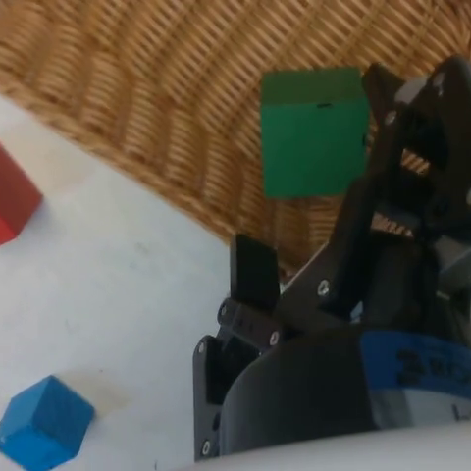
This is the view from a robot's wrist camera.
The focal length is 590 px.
Find the distance between the wicker basket seen at 148,82 and the green block seen at 314,110. I need it in centimetres.
10.2 cm
Not the length, the width: how wide is the green block seen at 314,110? I need it in centimetres.
4.8 cm
Which of these is closer to the viewer: the wicker basket seen at 148,82 or the blue block seen at 39,434?
The wicker basket
